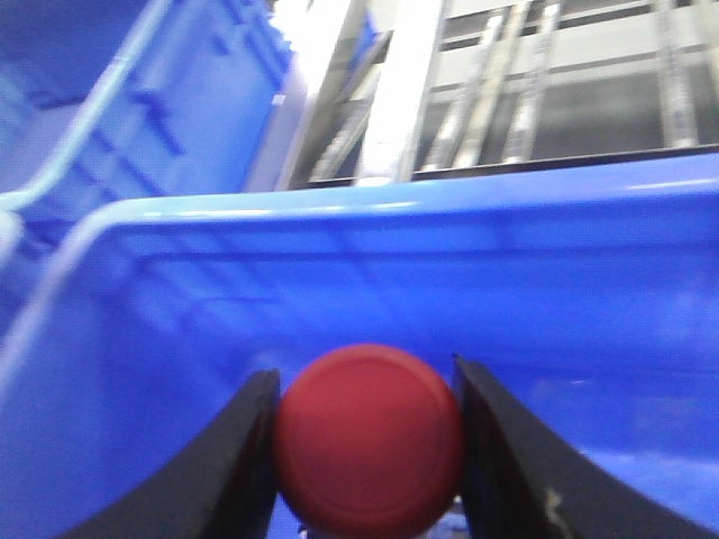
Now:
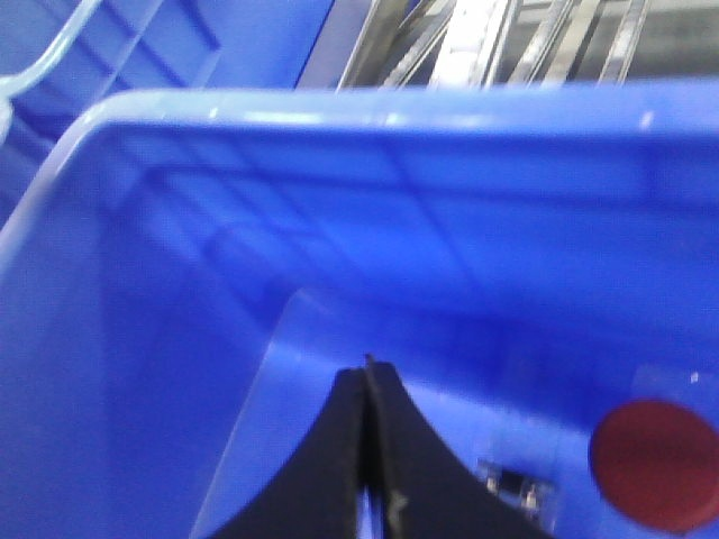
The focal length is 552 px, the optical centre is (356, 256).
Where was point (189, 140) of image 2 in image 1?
[175, 234]
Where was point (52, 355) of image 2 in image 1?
[63, 420]
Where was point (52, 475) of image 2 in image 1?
[65, 528]
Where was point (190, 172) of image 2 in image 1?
[172, 258]
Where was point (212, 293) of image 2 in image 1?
[188, 360]
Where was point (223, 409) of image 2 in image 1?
hidden
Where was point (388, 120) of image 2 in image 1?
[330, 209]
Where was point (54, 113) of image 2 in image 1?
[42, 219]
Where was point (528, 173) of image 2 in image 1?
[429, 238]
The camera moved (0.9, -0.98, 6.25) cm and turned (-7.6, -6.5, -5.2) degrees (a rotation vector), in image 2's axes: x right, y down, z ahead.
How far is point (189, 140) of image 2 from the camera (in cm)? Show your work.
Match in image 1: (175, 234)
Lens distortion: small
With the camera's turn undone = (175, 234) rotated by (7.6, 6.5, 5.2) degrees = (246, 148)
Disparity in x = 246 − 189 = 57 px
Pixels from centre = 246 − 356 = -110 px
Depth = (focal length × move right − pixels from centre × move ahead) ÷ disparity = (552 × 0.9 − (-110) × 6.25) ÷ 57 = (496.8 − (-687.5)) ÷ 57 = 1184.3 ÷ 57 = 20.8 cm
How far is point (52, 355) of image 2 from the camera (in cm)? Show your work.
Match in image 1: (63, 420)
Lens distortion: small
With the camera's turn undone = (63, 420) rotated by (7.6, 6.5, 5.2) degrees = (136, 315)
Disparity in x = 136 − 52 = 84 px
Pixels from centre = 136 − 356 = -220 px
Depth = (focal length × move right − pixels from centre × move ahead) ÷ disparity = (552 × 0.9 − (-220) × 6.25) ÷ 84 = (496.8 − (-1375)) ÷ 84 = 1871.8 ÷ 84 = 22.3 cm
